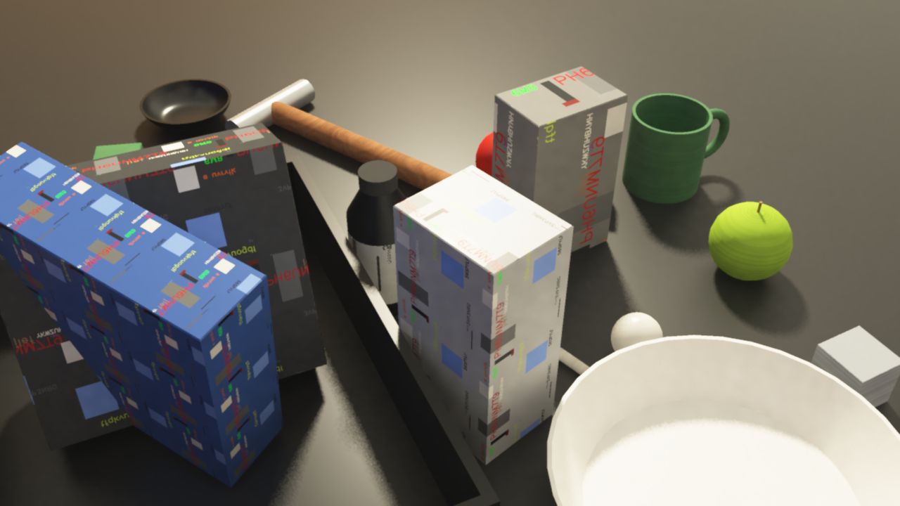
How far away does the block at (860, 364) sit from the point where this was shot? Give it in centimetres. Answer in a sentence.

The camera is 65.3 centimetres from the block at (860, 364).

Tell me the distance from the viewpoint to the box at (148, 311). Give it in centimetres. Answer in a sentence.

The camera is 50.1 centimetres from the box at (148, 311).

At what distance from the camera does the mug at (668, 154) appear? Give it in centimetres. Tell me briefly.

Around 84.0 centimetres.

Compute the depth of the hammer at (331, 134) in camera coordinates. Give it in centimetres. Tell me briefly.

About 92.9 centimetres.

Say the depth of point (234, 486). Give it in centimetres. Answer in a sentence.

It's 61.8 centimetres away.

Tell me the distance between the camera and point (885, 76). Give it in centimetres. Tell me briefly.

107.2 centimetres, roughly.

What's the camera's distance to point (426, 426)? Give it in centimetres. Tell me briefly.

Around 60.4 centimetres.

